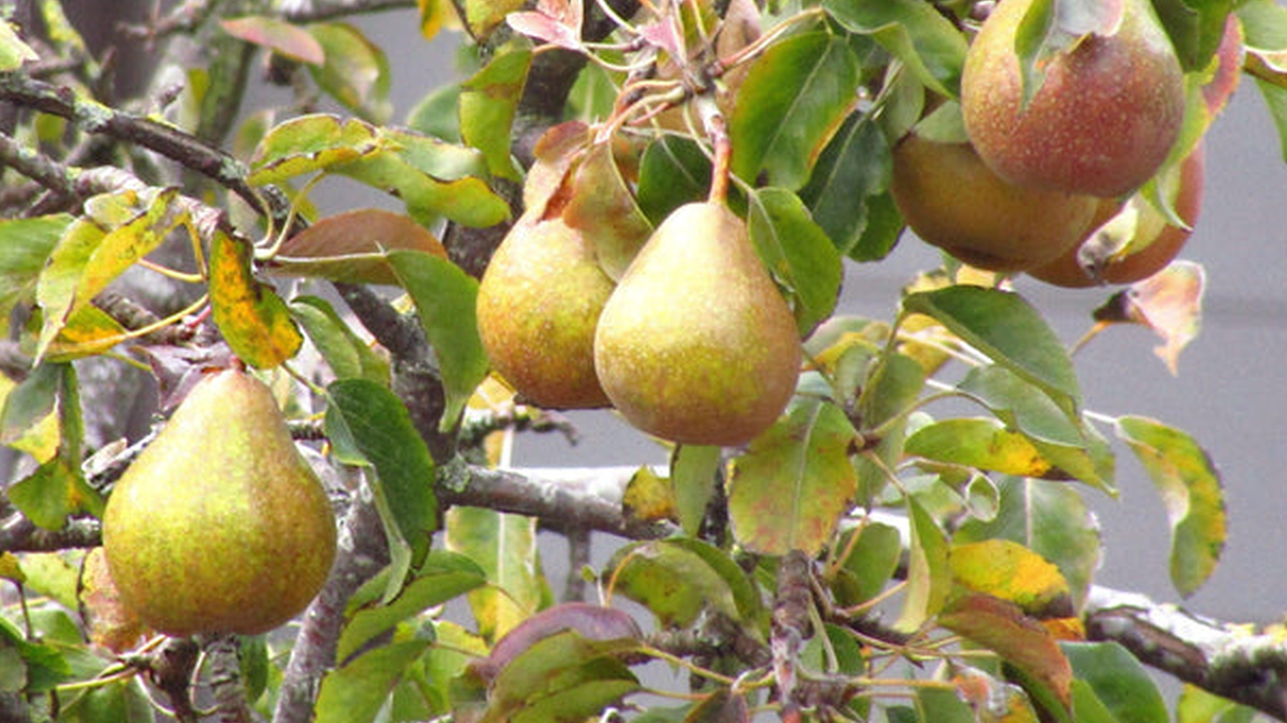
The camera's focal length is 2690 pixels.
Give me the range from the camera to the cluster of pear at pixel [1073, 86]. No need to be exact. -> 29 in, roughly.
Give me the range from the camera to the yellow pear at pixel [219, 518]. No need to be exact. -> 32 in, roughly.
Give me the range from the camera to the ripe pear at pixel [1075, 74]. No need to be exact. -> 29 in, roughly.
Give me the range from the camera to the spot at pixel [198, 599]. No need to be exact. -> 32 in, roughly.
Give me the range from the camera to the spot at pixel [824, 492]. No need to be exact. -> 34 in, roughly.
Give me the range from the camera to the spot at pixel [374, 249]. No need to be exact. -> 32 in, roughly.
